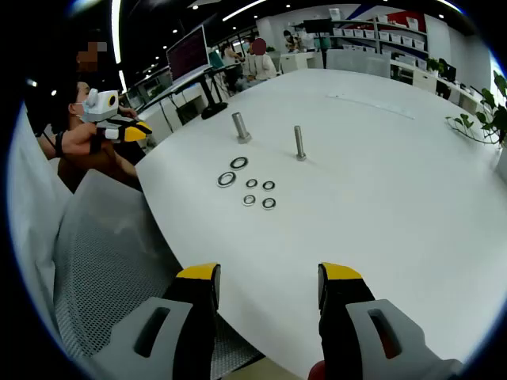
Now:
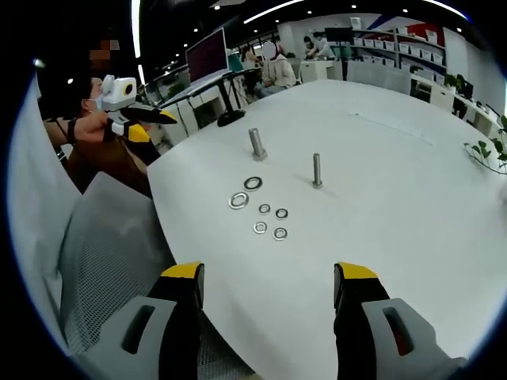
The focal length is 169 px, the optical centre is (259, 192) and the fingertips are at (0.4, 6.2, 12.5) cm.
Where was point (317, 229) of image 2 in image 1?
[304, 198]
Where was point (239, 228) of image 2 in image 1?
[228, 204]
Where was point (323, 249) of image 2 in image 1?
[311, 218]
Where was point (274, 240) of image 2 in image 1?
[263, 210]
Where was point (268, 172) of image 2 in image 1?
[254, 152]
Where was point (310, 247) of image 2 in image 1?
[298, 215]
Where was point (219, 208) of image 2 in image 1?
[208, 189]
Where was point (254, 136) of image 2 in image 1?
[238, 119]
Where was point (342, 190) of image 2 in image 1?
[326, 161]
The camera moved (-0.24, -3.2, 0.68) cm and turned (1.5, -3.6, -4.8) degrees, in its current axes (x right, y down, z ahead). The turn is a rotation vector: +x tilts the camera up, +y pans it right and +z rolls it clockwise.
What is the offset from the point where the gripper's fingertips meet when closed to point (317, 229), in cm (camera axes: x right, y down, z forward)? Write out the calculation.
Same point in image 1: (304, 198)
Lens distortion: too large to triangulate
Depth by eye ≈ 21.2 cm
Right of the camera ≈ 7.7 cm
Down from the camera ≈ 4.9 cm
From the fingertips = (right, down, depth) - fingertips = (7.7, 4.9, 21.2) - (0.4, 6.2, 12.5) = (7.3, -1.3, 8.7) cm
Would the fingertips close on that exact spot? no
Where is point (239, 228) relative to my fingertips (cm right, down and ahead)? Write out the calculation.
Same point in image 1: (228, 204)
Lens distortion: small
Without the rotation = (228, 204) rotated by (-1.5, 3.6, 4.8) degrees = (238, 206)
Parallax in y = 206 - 228 = -22 px
Pixels from centre = 206 - 192 = 14 px
Depth = (focal length × move down - pixels from centre × move ahead) / parallax = (169 × (-3.2) - 14 × 0.68) / (-22) = (-540.8 - 9.52) / (-22) = -550.32 / (-22) = 25.0 cm
Right of the camera = (x - centre x) × depth / focal length = (239 - 259) × 25.0 / 169 = -3.0 cm
Down from the camera = (y - centre y) × depth / focal length = (228 - 192) × 25.0 / 169 = 5.3 cm
From the fingertips = (right, down, depth) - fingertips = (-3.0, 5.3, 25.0) - (0.4, 6.2, 12.5) = (-3.4, -0.9, 12.5) cm
Would the fingertips close on that exact spot? no
